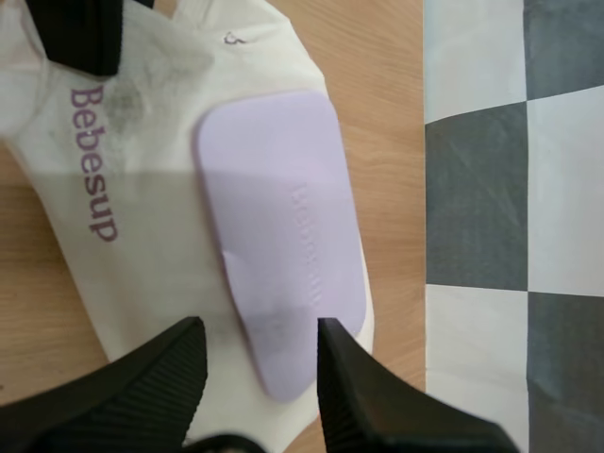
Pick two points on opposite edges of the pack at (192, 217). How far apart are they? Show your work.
Real size: about 11.6 cm
Endpoints: (59, 242), (350, 188)
Size in the image = sqrt((350 - 59)^2 + (242 - 188)^2) = 296 px
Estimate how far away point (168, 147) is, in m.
0.12
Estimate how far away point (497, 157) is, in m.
0.31
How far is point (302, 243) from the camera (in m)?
0.15
